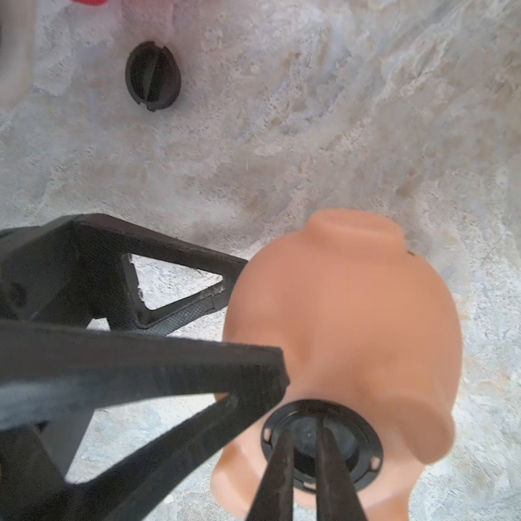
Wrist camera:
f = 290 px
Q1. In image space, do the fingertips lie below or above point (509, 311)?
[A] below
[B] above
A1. A

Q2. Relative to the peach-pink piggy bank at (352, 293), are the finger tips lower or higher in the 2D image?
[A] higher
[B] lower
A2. B

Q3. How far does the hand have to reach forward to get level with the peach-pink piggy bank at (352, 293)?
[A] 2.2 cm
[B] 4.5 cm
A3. A

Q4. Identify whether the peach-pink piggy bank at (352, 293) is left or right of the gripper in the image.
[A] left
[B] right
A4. B

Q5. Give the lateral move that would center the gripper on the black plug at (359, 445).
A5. right: 1.8 cm

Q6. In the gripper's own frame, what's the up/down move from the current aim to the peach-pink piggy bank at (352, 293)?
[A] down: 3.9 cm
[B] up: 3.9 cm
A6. B

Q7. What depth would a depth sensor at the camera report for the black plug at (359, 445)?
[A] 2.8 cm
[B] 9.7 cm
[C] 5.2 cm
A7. B

